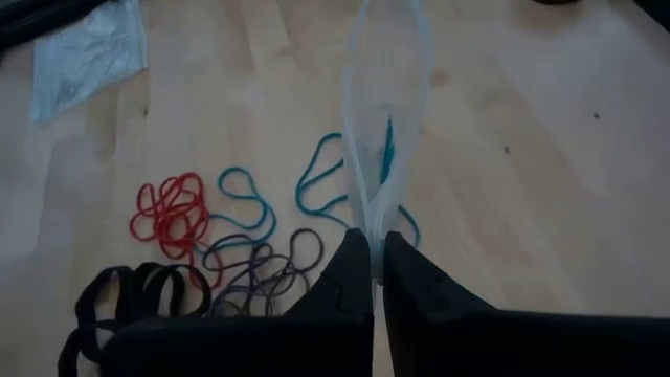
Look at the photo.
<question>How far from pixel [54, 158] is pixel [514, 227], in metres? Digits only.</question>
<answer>0.471</answer>
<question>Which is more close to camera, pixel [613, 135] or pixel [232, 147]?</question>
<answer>pixel [613, 135]</answer>
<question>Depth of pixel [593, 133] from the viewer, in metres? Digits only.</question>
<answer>0.254</answer>
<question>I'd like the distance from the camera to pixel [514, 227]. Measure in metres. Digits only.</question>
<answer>0.239</answer>
